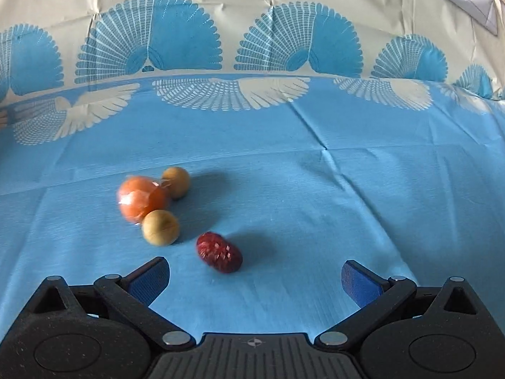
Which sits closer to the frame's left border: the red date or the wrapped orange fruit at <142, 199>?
the wrapped orange fruit
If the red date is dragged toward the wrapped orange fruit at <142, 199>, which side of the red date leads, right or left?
left
